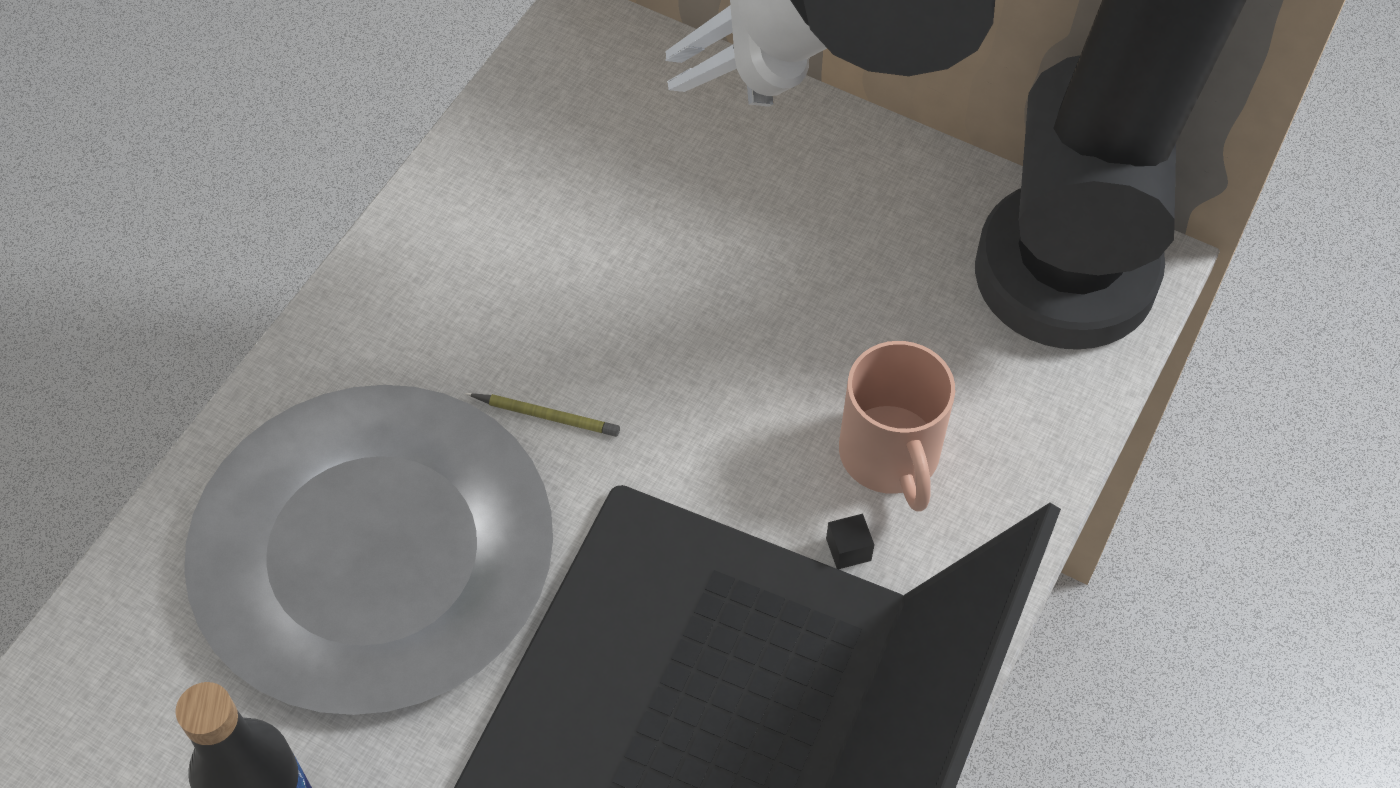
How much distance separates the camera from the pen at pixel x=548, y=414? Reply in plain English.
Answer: Roughly 4.4 ft from the viewpoint.
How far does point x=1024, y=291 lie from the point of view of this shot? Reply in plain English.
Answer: I'd estimate 4.5 ft.
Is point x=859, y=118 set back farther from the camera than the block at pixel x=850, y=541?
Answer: yes
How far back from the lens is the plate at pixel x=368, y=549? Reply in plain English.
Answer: Somewhere near 4.2 ft.
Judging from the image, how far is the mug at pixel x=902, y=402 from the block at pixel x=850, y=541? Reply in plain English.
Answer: Just about 0.4 ft.
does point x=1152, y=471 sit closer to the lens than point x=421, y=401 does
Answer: no
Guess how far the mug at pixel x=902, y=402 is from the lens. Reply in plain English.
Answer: 4.4 ft, roughly.
